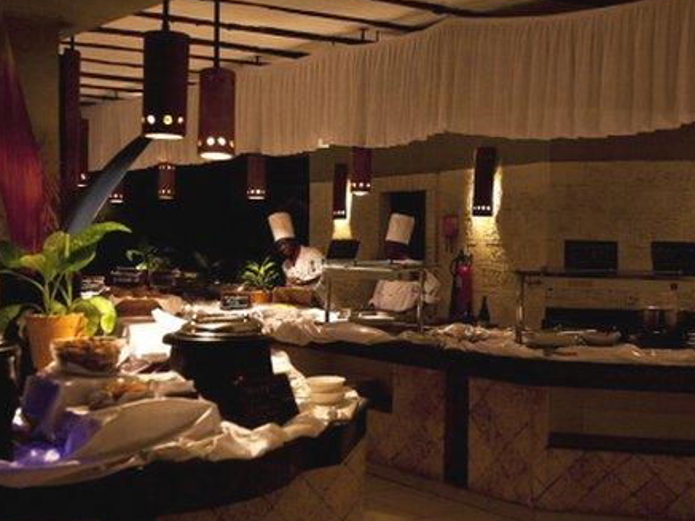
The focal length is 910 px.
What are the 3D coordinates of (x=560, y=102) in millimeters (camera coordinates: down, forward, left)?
(-991, 5656, -1336)

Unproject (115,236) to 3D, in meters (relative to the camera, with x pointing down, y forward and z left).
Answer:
(-0.50, 19.07, 4.80)

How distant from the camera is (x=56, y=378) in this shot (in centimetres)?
267

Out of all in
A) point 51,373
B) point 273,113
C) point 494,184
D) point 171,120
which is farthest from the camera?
point 494,184

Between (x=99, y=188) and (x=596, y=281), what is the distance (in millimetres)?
6228

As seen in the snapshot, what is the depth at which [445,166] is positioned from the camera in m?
10.5

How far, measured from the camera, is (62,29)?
17.7 ft

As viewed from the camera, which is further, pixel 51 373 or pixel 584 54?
pixel 584 54

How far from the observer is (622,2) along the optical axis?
754cm

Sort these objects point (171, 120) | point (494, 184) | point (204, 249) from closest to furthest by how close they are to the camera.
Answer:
1. point (171, 120)
2. point (494, 184)
3. point (204, 249)

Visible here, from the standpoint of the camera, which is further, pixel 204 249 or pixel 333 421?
pixel 204 249

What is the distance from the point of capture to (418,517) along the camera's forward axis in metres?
5.01

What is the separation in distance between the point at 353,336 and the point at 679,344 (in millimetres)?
1963

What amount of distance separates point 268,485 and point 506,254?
691cm

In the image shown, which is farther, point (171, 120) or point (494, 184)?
point (494, 184)

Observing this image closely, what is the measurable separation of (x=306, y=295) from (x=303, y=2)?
95.7 inches

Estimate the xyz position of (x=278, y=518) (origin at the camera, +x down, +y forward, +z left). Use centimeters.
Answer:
(85, 301, 23)

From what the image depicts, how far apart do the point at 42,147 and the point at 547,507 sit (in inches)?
134

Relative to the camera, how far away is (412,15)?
25.6ft

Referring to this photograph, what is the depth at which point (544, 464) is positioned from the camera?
488 centimetres

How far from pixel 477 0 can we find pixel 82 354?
231 inches

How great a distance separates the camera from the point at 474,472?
5209 millimetres

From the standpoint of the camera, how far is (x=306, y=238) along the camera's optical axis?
15.1 metres
